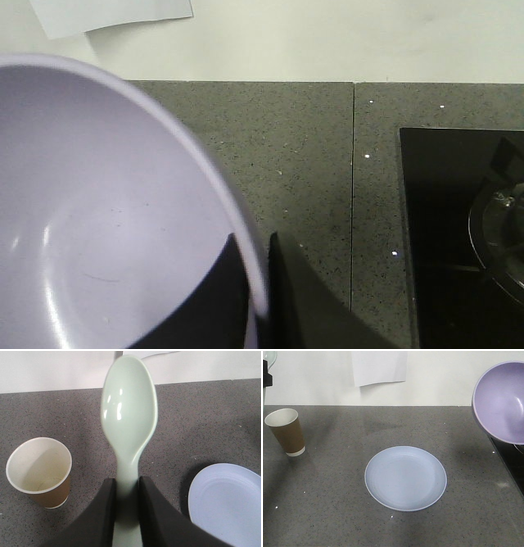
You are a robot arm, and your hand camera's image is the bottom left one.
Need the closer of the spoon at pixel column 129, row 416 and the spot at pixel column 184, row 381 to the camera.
spoon at pixel column 129, row 416
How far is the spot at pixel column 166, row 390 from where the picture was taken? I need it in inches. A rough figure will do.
24
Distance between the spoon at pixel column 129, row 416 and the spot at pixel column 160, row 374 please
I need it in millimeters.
510
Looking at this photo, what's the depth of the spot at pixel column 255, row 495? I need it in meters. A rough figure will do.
0.46
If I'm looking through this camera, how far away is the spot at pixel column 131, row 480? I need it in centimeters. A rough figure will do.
11
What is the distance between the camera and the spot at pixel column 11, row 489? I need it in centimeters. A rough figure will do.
39
